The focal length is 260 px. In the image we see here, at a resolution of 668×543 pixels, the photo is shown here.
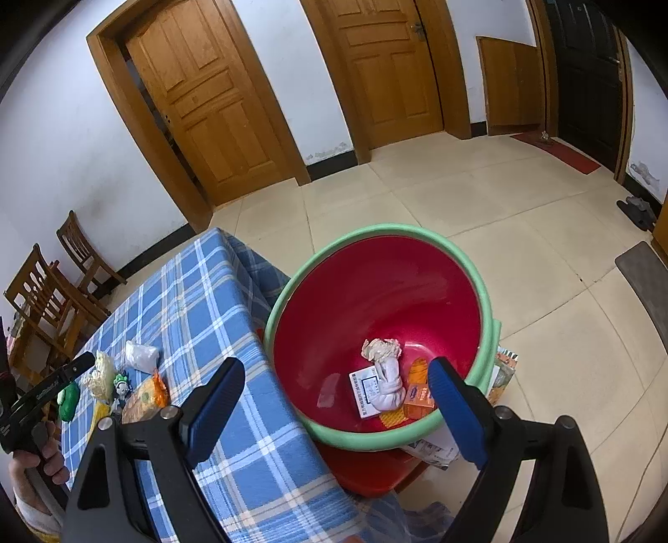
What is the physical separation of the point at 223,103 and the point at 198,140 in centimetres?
36.6

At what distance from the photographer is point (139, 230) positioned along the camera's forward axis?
1.607 metres

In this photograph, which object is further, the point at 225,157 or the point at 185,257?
the point at 225,157

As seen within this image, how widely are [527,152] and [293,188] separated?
5.864ft

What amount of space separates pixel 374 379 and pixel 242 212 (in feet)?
5.479

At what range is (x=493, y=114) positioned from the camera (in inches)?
55.12

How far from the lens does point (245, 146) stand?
1618 millimetres

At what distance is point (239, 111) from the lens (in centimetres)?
139.3

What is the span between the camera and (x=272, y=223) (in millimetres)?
1485

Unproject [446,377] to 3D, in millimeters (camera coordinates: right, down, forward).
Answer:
(44, 35, 91)

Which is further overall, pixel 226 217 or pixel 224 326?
pixel 226 217

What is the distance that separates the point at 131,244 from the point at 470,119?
2961 mm

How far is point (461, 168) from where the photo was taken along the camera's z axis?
1.302 meters

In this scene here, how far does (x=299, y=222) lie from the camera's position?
1394mm

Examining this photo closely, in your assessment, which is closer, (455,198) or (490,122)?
(455,198)

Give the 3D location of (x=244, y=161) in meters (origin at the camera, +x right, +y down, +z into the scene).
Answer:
(-0.699, -0.996, 1.708)

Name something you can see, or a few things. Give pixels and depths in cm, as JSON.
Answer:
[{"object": "small printed box", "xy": [363, 390], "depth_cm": 40.7}, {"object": "orange packet", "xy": [419, 401], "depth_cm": 35.0}, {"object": "crumpled paper wad", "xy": [382, 348], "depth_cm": 42.0}]

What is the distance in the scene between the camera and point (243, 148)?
1.631 m
